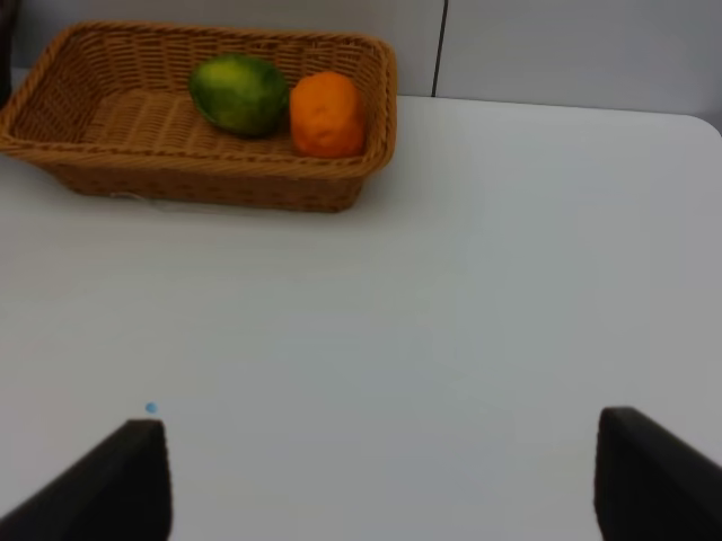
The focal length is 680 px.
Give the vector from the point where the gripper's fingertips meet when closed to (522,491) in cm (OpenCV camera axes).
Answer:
(9.0, 9.5, 27.8)

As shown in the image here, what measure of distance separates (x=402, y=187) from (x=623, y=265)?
0.186m

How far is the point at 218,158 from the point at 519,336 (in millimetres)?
250

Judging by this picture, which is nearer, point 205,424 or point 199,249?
point 205,424

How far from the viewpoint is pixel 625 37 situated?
1.967 ft

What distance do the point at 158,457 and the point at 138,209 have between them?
0.466 meters

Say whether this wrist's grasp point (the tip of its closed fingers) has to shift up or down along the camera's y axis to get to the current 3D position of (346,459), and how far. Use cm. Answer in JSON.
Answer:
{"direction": "down", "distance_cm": 7.9}

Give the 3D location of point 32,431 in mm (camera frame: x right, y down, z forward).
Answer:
(-197, 93, 414)

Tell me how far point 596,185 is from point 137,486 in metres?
0.547

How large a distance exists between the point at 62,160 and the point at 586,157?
43.2cm

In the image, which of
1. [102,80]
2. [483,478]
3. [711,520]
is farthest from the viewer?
[102,80]

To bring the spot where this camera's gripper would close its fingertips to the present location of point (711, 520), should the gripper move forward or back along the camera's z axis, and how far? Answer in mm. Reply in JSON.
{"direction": "back", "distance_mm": 37}

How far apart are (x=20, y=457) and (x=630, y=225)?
467mm

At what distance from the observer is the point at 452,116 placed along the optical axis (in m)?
0.648

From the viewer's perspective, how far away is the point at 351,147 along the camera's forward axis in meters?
0.541

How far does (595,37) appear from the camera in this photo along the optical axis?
60.1 cm

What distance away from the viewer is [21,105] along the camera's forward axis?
1.688 ft

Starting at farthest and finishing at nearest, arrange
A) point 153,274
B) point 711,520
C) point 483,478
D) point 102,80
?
point 102,80 > point 153,274 > point 483,478 > point 711,520

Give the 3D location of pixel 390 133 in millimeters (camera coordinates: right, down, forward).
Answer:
(24, -110, 522)

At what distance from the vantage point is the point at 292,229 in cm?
53.8

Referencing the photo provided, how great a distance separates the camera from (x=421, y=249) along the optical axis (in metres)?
0.527

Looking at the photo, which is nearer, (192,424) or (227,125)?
(192,424)

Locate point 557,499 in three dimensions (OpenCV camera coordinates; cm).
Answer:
(11.4, 12.9, 39.5)

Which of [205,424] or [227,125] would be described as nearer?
[205,424]

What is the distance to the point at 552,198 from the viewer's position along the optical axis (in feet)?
1.879

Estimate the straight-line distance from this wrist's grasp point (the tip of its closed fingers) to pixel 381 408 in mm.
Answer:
316

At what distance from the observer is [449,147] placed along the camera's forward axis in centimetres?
61.6
